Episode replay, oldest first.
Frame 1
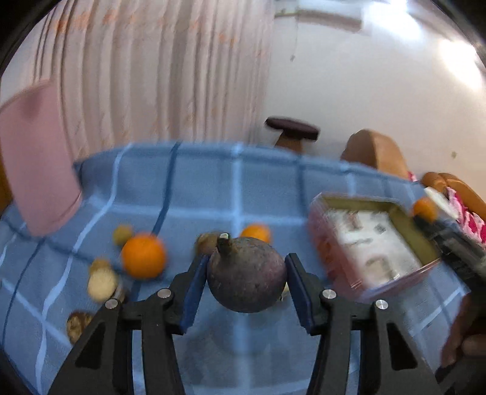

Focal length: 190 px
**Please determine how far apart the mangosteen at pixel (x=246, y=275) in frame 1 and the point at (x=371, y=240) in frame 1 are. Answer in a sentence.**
The distance from the mangosteen at pixel (x=246, y=275) in frame 1 to the point at (x=371, y=240) in frame 1 is 0.253 m.

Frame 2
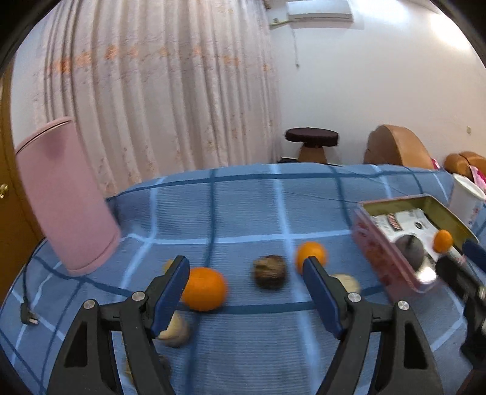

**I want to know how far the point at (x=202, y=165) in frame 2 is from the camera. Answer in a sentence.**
From where the picture was taken, the point at (x=202, y=165) in frame 2 is about 1.334 m away.

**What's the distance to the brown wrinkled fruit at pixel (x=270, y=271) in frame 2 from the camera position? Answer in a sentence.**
The brown wrinkled fruit at pixel (x=270, y=271) in frame 2 sits 0.181 m from the camera.

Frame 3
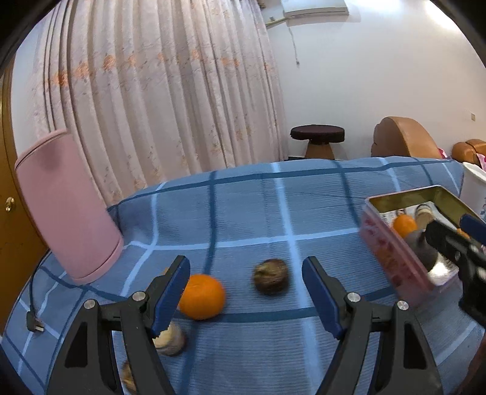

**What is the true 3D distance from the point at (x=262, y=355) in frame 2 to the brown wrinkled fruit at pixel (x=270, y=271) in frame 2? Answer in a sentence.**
The point at (x=262, y=355) in frame 2 and the brown wrinkled fruit at pixel (x=270, y=271) in frame 2 sit about 0.085 m from each other.

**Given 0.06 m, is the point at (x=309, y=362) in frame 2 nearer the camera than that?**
No.

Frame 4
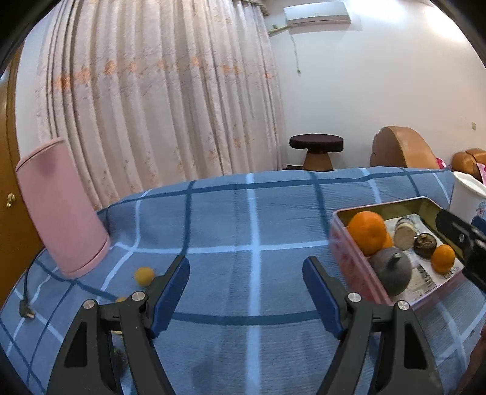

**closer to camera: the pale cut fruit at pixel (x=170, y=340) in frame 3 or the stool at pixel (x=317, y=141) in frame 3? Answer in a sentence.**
Between the pale cut fruit at pixel (x=170, y=340) in frame 3 and the stool at pixel (x=317, y=141) in frame 3, the lens is nearest to the pale cut fruit.

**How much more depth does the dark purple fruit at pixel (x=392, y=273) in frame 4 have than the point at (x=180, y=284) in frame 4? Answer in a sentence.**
How much farther the dark purple fruit at pixel (x=392, y=273) in frame 4 is than the point at (x=180, y=284) in frame 4 from the camera: 0.025 m.

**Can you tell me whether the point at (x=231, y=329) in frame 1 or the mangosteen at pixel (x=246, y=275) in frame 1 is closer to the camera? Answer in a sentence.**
Comparing how far the point at (x=231, y=329) in frame 1 and the mangosteen at pixel (x=246, y=275) in frame 1 are from the camera, the nearer is the mangosteen at pixel (x=246, y=275) in frame 1.

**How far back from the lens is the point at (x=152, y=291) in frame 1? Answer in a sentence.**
The camera depth at the point at (x=152, y=291) in frame 1 is 0.152 m.

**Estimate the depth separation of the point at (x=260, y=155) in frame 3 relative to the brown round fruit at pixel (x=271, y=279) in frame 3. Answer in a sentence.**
The difference in camera distance, the point at (x=260, y=155) in frame 3 minus the brown round fruit at pixel (x=271, y=279) in frame 3, is 1.797 m.

